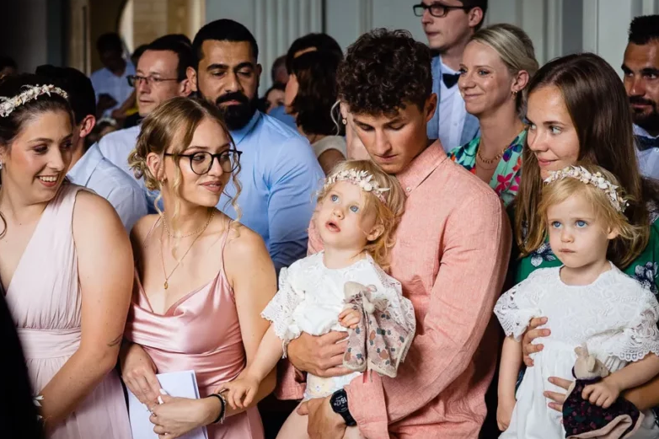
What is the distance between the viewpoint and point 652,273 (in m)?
2.64

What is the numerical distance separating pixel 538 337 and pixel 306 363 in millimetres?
626

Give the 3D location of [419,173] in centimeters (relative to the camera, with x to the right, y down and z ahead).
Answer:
(25, -13, 280)

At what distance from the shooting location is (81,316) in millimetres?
2862

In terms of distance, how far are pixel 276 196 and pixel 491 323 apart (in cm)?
124

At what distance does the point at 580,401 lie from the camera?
2495mm

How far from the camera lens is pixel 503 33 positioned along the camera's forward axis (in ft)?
12.4

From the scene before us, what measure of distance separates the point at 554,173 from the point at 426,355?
59 cm

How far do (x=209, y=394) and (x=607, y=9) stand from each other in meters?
2.79

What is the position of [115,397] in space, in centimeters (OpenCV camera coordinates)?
(-63, 52, 296)

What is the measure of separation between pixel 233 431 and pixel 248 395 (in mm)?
184

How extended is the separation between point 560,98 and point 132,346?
140cm

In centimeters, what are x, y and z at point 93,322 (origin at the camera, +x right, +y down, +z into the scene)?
(-65, 28, 280)

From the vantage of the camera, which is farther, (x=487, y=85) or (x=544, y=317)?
(x=487, y=85)

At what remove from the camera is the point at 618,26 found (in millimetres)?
4576

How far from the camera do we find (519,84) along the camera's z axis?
12.2 ft

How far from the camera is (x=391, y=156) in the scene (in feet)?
9.10

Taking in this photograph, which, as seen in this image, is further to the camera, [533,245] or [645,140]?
[645,140]

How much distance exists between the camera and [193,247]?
2.90 meters

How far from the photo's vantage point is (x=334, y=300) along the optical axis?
8.91ft
